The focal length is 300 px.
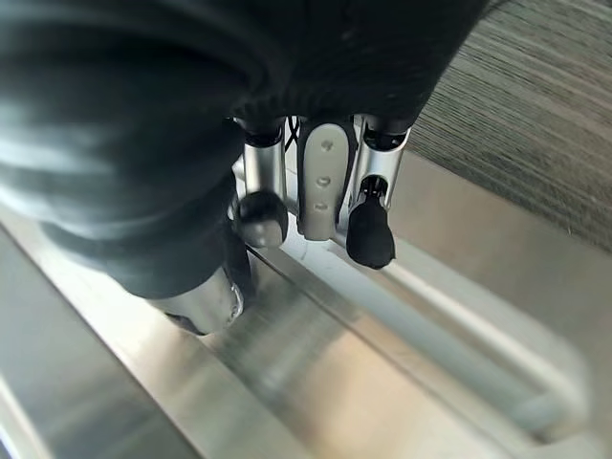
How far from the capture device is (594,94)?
0.393 metres

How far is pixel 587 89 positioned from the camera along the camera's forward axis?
395mm

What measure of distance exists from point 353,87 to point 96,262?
7.1cm

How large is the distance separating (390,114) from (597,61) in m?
0.516

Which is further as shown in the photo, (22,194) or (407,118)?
(407,118)

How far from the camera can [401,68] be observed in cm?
6.5

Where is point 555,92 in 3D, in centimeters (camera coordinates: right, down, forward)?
(37.2, -21.4, 41.7)

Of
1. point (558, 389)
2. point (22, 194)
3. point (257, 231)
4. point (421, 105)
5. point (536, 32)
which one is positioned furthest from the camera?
point (536, 32)

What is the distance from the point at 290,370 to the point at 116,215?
0.705 feet

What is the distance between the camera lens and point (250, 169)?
0.375ft

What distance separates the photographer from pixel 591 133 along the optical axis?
1.352ft

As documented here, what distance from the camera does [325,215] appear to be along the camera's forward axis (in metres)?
0.120

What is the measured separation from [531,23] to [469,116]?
0.435 ft

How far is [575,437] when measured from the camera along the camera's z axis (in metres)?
0.211

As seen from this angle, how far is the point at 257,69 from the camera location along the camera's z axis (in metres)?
0.055

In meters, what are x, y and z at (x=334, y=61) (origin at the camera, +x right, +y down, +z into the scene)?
(0.009, -0.038, 0.063)

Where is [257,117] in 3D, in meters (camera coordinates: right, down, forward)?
(-0.009, -0.035, 0.084)

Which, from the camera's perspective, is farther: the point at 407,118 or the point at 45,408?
the point at 45,408

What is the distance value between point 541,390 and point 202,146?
29.5 cm

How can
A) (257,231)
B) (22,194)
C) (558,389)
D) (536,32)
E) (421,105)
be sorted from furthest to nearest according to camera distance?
(536,32) → (558,389) → (257,231) → (421,105) → (22,194)

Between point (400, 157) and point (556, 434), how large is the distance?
0.247 metres

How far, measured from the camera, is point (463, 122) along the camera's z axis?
0.499 m
